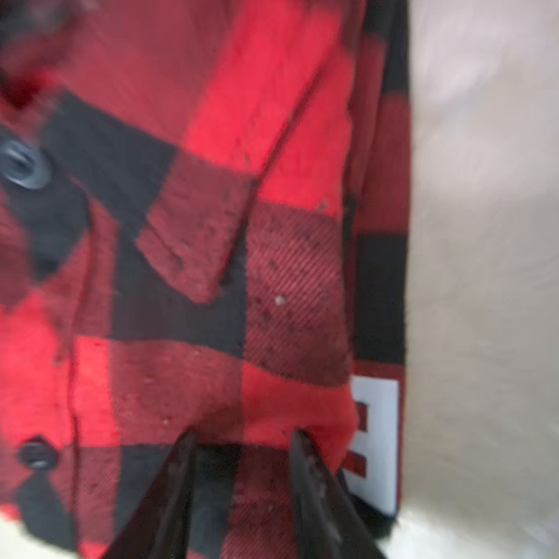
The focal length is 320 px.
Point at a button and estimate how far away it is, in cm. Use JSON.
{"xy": [38, 455], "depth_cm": 11.5}
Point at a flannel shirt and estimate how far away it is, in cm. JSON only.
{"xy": [178, 289], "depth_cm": 9.9}
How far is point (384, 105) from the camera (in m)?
0.103
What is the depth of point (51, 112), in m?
0.095
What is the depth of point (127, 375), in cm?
10.5
